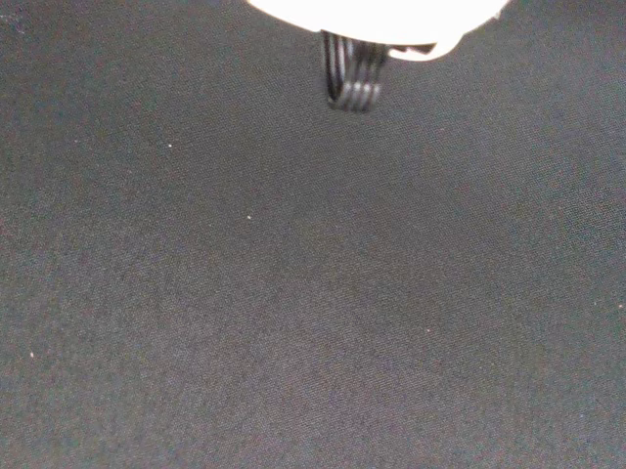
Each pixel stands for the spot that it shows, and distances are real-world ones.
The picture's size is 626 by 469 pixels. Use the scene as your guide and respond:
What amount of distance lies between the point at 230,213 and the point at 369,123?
5.9 centimetres

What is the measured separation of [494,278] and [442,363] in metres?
0.04

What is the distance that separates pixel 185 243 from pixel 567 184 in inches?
5.58

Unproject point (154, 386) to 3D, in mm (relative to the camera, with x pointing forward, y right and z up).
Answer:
(209, -56, -53)

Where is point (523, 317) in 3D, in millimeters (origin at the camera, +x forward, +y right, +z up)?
(225, 78, -31)

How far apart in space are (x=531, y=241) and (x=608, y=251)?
0.03m

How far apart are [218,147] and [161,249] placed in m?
0.04

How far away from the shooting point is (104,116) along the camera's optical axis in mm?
202

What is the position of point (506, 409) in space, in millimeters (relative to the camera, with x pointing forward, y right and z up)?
(226, 71, -66)

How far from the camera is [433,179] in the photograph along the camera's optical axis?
217 millimetres

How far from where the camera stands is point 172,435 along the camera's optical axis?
210 mm

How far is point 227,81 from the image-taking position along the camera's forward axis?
0.21 m

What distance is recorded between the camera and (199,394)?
0.692ft

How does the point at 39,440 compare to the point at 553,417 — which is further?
the point at 553,417

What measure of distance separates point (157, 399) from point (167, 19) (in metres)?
0.13

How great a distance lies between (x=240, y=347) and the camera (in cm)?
21.2

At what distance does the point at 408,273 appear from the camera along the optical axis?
8.59 inches

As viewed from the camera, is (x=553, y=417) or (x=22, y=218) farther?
(x=553, y=417)

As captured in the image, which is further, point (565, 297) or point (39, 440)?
point (565, 297)

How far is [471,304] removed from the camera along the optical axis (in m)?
0.22

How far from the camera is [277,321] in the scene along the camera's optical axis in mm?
213
